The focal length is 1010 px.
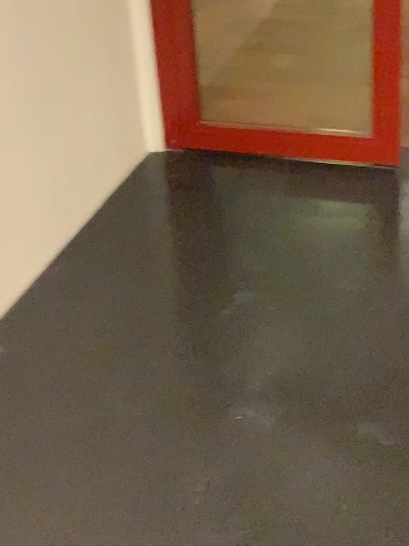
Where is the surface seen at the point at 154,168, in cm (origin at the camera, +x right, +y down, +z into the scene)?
(-16, -34, 331)

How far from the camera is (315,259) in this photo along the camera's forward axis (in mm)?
2763

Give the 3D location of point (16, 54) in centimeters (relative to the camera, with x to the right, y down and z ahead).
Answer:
(-47, -55, 254)

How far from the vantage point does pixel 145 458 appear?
7.09 feet

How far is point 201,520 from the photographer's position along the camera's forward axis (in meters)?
2.00

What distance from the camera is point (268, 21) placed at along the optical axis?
4.50m

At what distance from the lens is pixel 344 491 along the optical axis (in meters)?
2.03

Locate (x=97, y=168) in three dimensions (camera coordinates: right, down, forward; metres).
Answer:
(-0.32, -0.32, 3.09)

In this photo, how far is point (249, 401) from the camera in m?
2.29

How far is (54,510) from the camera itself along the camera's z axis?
205cm

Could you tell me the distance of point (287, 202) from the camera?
3.04 meters

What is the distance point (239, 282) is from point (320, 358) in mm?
387

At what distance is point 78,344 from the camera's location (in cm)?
252
